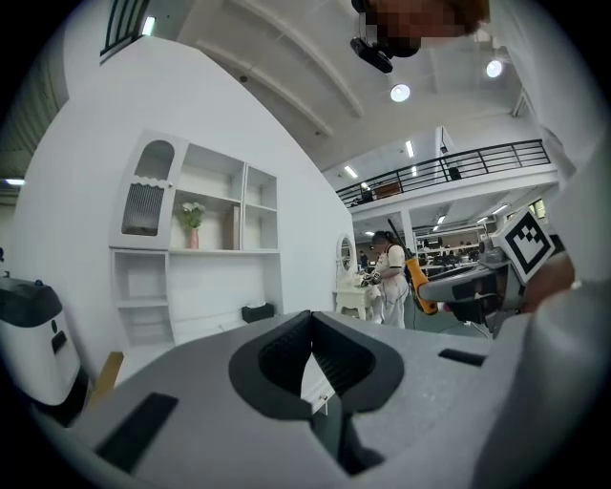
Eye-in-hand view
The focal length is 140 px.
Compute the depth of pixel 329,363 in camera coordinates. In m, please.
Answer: approx. 0.08 m
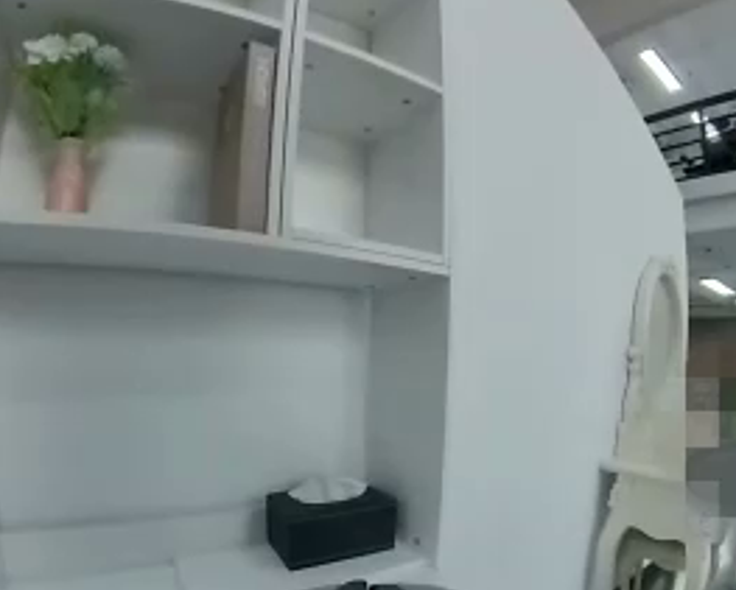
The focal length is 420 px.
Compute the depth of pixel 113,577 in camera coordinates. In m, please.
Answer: approx. 0.51 m
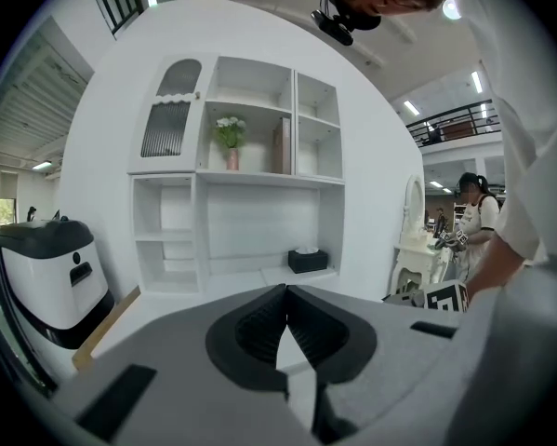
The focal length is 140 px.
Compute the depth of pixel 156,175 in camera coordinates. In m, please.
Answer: approx. 0.42 m
